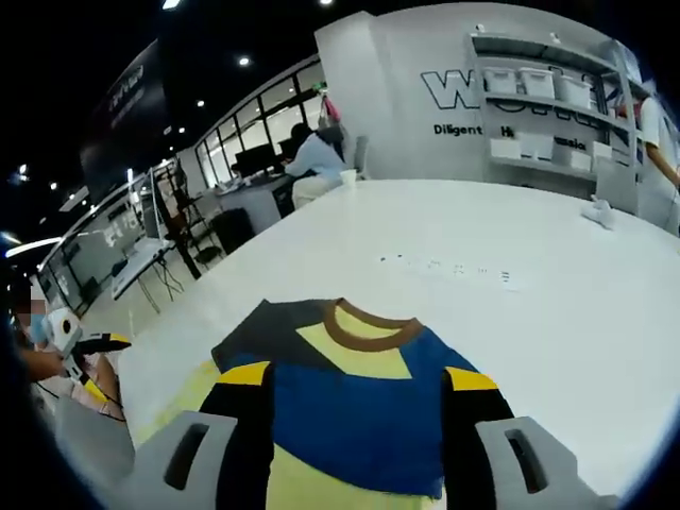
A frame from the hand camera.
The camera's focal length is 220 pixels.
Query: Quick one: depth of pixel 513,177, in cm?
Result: 173.1 centimeters
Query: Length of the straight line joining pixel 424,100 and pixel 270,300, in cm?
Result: 253.2 centimeters
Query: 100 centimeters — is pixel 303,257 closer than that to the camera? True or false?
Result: true
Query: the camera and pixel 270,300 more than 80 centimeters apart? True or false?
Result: false
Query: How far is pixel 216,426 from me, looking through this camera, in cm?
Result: 4.9 centimeters
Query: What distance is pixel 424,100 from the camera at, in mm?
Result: 1861 millimeters
